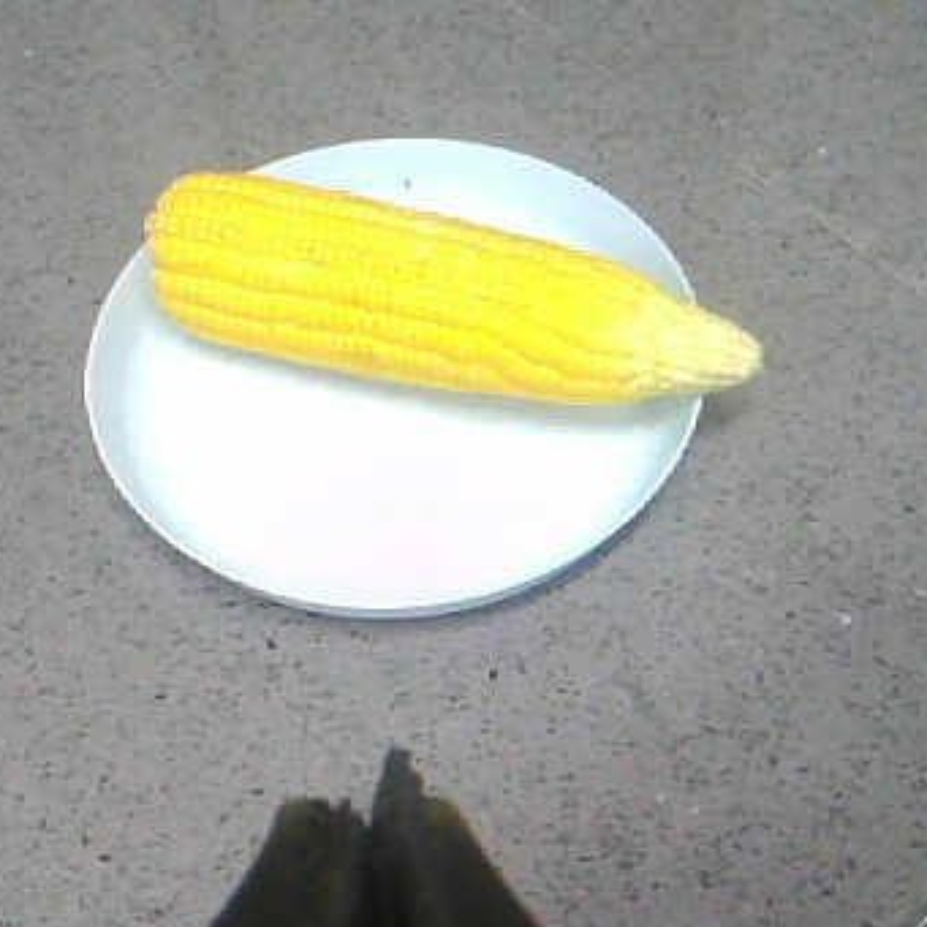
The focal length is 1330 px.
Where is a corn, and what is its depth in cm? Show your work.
Position in the image: (303, 273)
Endpoints: (150, 239), (752, 373)
Span in pixels = sqrt((752 - 150)^2 + (373 - 239)^2) = 617 px
Real span ≈ 17.7 cm
Distance = focal length * real span / span in pixels = 1330 * 17.7 / 617 = 38.2 cm
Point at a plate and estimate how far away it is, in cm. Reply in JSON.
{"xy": [346, 496], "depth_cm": 38.6}
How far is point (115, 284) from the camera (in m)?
0.413
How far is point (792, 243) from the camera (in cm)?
43.5
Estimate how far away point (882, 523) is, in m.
0.374
